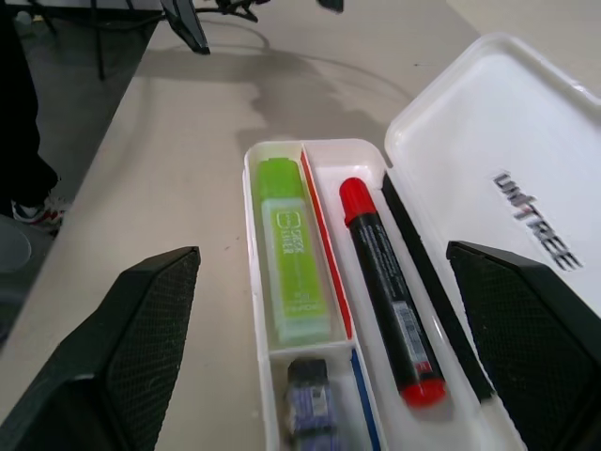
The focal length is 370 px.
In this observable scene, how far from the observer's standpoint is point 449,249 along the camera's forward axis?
10.4cm

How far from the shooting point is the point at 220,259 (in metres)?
0.20

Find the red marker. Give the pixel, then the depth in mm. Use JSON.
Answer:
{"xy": [385, 287], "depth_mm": 176}

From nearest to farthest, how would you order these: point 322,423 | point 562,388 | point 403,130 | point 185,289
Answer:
point 562,388 < point 185,289 < point 322,423 < point 403,130

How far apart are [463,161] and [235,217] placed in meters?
0.14

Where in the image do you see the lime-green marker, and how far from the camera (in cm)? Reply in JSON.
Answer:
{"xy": [294, 249], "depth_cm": 19.2}

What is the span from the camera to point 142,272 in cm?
7.6

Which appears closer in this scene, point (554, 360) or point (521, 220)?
point (554, 360)

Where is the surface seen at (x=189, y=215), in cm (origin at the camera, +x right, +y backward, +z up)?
(-6.3, -22.1, 0.6)

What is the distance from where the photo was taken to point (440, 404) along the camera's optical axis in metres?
0.15

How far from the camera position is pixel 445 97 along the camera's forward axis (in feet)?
0.76

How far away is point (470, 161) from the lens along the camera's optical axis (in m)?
0.21

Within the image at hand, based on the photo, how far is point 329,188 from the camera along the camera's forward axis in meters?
0.24

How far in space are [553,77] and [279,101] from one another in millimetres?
193

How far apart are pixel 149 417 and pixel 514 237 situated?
0.18 m

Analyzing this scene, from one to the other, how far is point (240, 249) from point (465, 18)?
447 mm

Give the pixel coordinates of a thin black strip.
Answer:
[432, 292]

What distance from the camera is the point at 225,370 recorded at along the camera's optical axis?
15.7 centimetres

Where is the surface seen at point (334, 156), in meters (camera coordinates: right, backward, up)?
(0.026, -0.251, 0.046)

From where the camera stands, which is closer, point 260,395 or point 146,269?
point 146,269
